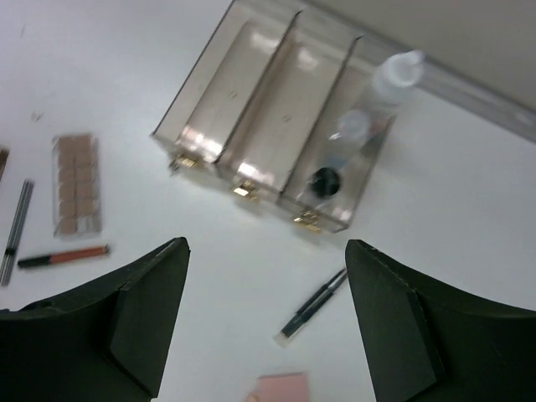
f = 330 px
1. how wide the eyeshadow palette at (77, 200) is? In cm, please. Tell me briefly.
A grasp on the eyeshadow palette at (77, 200) requires a jaw opening of about 5.4 cm.
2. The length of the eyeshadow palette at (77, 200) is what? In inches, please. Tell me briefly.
In real life, the eyeshadow palette at (77, 200) is about 5.0 in long.
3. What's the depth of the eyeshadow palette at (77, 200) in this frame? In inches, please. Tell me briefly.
The camera sees the eyeshadow palette at (77, 200) at a depth of 15.8 in.
